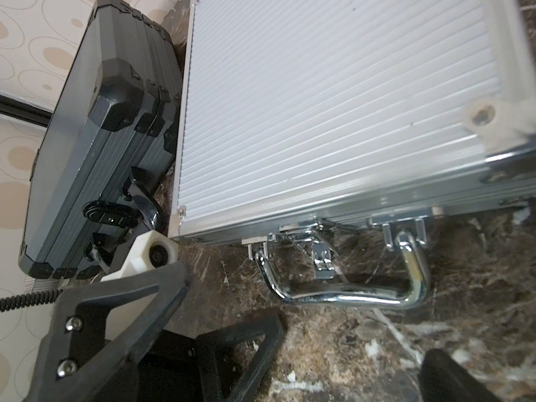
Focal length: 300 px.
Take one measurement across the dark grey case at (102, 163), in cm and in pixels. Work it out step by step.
True span ≈ 36.0 cm
Edge pixels: (59, 277), (156, 23)
Span in the image = √((156 - 59)² + (277 - 23)²) = 272 px
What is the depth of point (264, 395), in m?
0.205
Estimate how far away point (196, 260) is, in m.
0.296
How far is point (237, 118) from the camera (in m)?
0.182
